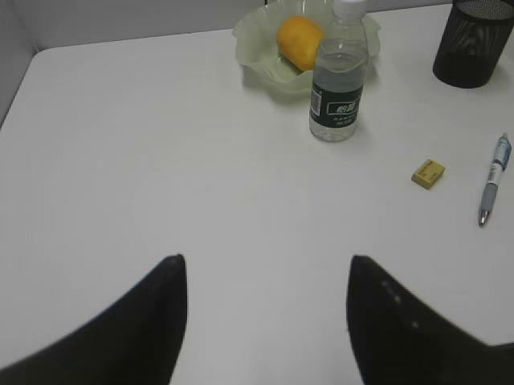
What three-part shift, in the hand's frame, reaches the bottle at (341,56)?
83 mm to the right, 47 mm up and 334 mm forward.

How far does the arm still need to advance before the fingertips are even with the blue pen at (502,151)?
342 mm.

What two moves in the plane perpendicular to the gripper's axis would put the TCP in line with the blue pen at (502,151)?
277 mm to the right and 60 mm down.

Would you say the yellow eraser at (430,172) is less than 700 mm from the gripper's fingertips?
Yes.

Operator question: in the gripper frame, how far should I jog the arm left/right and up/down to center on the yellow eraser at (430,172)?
188 mm to the right and 76 mm down.

